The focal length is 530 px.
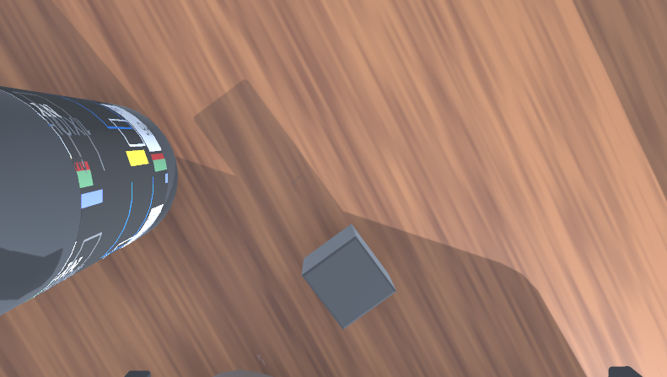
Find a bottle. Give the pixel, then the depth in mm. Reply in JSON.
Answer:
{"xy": [60, 189], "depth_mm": 123}

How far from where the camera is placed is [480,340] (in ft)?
0.76

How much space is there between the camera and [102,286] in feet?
0.74

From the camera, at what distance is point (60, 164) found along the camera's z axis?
0.12m

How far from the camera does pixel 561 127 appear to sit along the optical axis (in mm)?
224

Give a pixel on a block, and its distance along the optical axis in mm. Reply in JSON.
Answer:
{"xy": [346, 277], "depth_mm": 199}

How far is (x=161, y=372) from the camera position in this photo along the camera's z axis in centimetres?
23.1

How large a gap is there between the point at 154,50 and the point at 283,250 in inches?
3.85

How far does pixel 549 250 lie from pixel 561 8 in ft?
0.33

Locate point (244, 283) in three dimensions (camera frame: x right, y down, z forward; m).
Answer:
(-0.038, 0.041, 0.228)

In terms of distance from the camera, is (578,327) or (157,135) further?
(578,327)

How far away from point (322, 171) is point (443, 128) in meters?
0.05

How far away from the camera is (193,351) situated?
0.755 feet

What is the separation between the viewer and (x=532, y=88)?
0.22m

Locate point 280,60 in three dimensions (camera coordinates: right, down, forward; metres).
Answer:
(-0.022, -0.053, 0.219)

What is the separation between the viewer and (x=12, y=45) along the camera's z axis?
21.6cm

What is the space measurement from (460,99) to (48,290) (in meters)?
0.19
